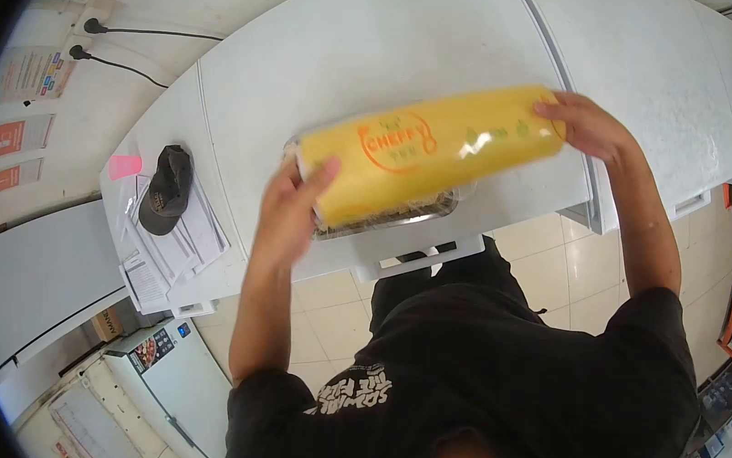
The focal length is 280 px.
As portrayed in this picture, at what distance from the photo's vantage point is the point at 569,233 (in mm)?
1234

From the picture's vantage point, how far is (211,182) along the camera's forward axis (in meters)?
0.65

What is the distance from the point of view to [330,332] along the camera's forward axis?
1.76 metres

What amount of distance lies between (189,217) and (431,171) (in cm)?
70.6

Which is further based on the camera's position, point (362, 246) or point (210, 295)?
point (210, 295)

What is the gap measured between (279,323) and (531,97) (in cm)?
41.4

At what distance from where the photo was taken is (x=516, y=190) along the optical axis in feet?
1.57

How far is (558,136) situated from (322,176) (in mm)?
273

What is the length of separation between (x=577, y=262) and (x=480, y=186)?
1250 millimetres

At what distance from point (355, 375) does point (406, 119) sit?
0.876 feet

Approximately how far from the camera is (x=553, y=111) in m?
0.23

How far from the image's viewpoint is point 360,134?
0.27 meters

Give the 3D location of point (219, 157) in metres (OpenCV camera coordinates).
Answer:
(-0.375, -0.180, 0.625)

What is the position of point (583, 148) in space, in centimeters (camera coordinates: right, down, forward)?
(26.5, -10.2, 25.8)

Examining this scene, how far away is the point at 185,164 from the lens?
62.1 centimetres

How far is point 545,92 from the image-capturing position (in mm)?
263

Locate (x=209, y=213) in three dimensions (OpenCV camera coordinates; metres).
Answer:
(-0.418, -0.043, 0.664)

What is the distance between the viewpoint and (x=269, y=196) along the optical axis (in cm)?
25.7

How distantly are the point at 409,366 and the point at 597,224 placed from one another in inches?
20.87
